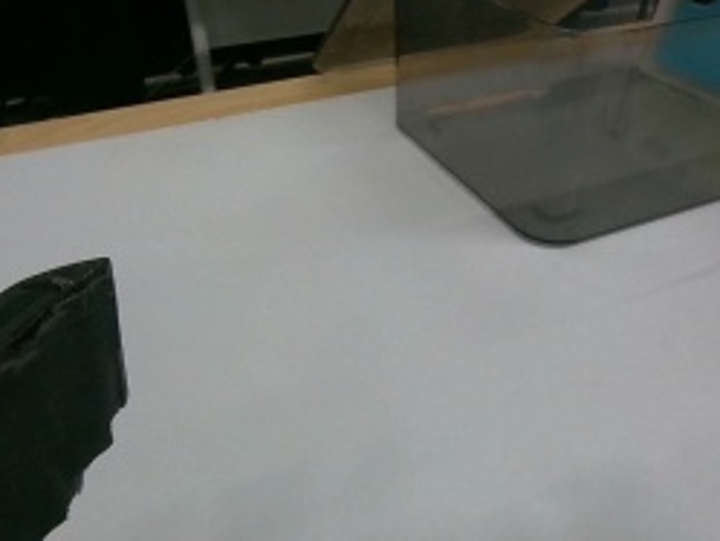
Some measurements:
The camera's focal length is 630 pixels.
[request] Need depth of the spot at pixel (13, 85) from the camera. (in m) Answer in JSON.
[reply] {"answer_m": 1.69}
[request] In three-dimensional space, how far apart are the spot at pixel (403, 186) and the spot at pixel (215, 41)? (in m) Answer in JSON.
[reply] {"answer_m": 1.52}
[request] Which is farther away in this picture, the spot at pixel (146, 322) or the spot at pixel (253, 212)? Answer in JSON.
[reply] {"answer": "spot at pixel (253, 212)"}
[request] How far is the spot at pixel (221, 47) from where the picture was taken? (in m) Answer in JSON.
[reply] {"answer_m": 1.71}
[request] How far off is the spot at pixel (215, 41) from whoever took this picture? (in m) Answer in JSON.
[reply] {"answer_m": 1.69}
